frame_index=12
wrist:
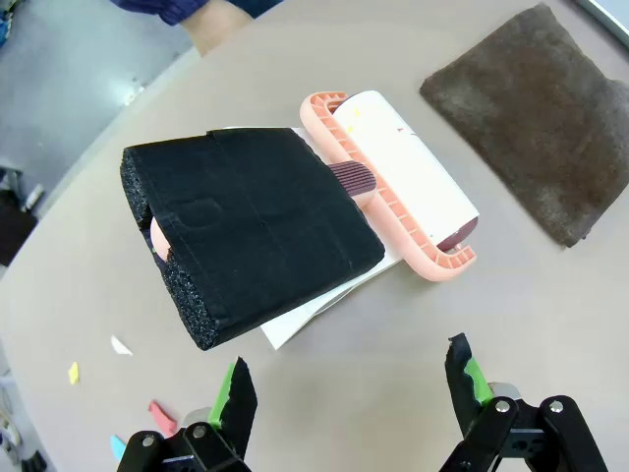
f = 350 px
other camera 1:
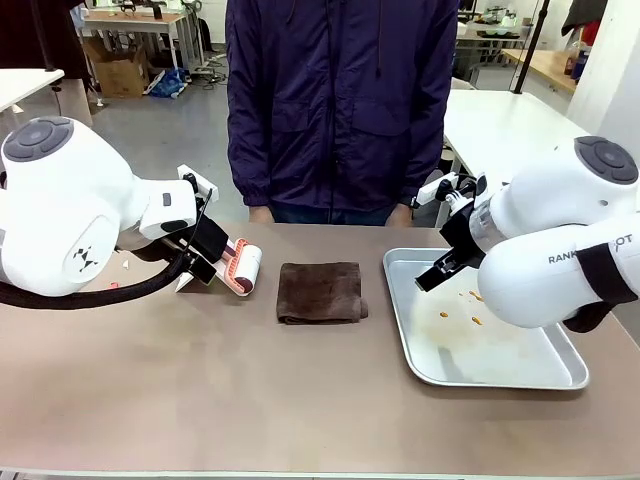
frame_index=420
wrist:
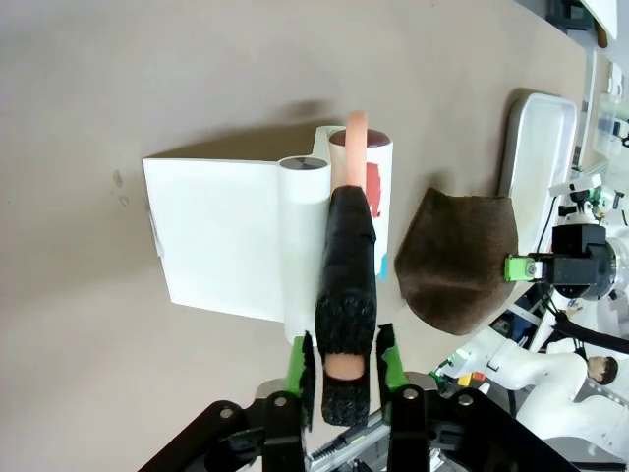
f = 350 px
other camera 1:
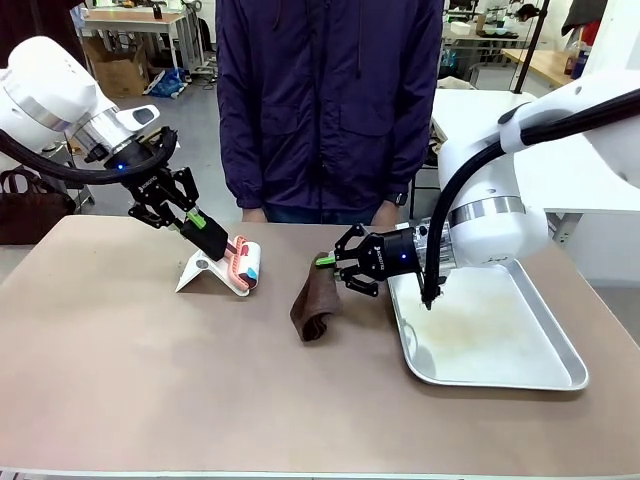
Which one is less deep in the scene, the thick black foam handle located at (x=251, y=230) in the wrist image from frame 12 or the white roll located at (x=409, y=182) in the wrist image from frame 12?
Looks like the thick black foam handle.
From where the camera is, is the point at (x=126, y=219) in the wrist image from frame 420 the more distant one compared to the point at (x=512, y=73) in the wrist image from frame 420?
No.
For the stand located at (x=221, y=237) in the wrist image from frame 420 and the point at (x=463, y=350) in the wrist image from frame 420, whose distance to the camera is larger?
The point at (x=463, y=350) in the wrist image from frame 420 is deeper.
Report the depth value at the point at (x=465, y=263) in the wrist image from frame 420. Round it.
About 0.34 m.
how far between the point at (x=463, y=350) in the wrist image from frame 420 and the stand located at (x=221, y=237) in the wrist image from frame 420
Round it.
approx 0.81 m
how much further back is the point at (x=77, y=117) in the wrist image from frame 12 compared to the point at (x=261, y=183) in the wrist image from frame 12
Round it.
Close to 0.90 m.
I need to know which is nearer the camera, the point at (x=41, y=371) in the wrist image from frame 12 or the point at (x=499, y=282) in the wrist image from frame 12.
The point at (x=499, y=282) in the wrist image from frame 12.
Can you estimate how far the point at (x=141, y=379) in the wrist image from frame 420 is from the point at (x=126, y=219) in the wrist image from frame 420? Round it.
Around 0.13 m.
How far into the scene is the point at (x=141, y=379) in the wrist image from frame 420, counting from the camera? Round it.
I'd estimate 0.24 m.
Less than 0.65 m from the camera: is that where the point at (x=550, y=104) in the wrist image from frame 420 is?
Yes.
